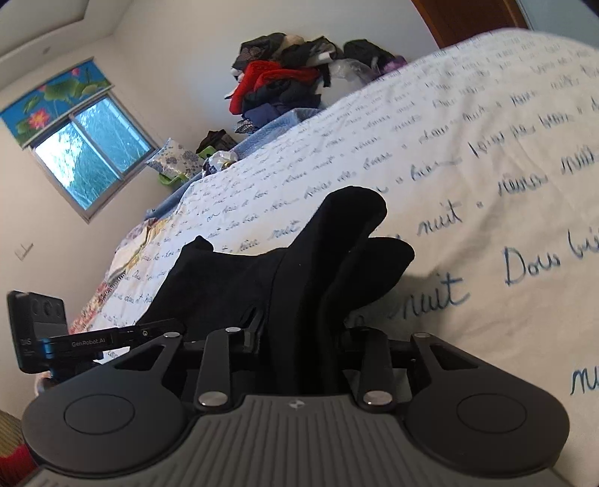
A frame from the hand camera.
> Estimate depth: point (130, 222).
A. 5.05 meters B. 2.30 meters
B.
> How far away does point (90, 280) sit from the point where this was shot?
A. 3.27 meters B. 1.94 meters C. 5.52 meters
B.
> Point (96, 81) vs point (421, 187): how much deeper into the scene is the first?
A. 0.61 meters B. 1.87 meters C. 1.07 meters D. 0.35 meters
B.
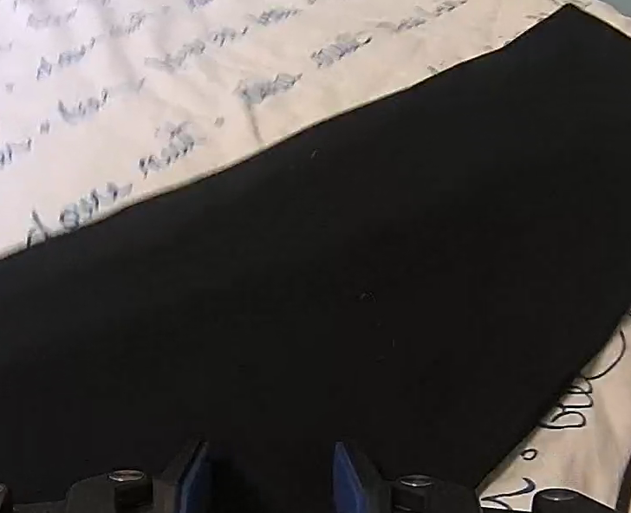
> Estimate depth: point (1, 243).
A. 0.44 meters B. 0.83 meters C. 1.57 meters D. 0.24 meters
D.
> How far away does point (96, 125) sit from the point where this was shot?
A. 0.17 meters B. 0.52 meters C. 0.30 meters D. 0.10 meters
C.
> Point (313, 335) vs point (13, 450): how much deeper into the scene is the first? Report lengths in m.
0.03 meters
